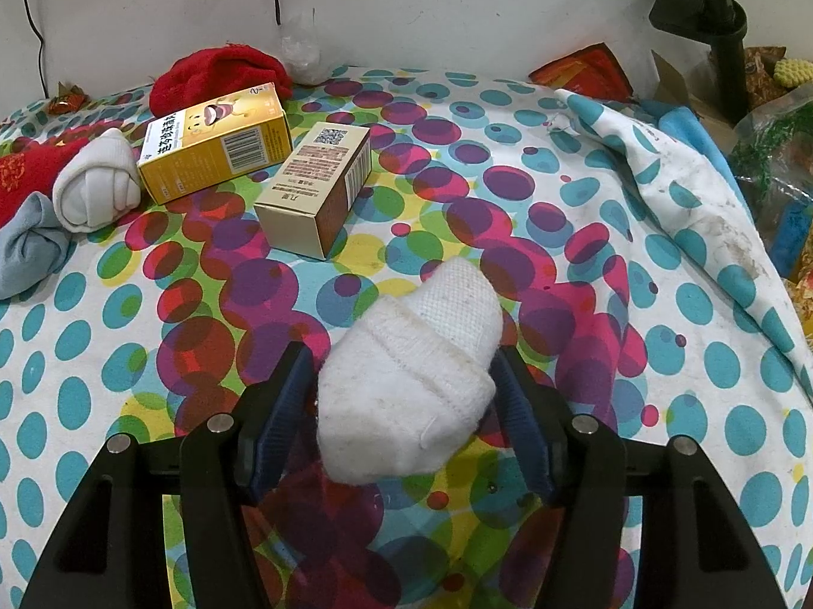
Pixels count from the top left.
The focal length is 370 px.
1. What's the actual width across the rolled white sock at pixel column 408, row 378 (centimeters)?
Probably around 4cm.
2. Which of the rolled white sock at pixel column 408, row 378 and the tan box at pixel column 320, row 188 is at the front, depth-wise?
The rolled white sock, it seems.
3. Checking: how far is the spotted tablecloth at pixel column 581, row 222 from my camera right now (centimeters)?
Approximately 16cm.
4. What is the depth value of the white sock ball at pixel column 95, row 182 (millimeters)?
The depth is 137mm.
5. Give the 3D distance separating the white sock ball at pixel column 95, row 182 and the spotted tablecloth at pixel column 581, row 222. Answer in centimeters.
25cm
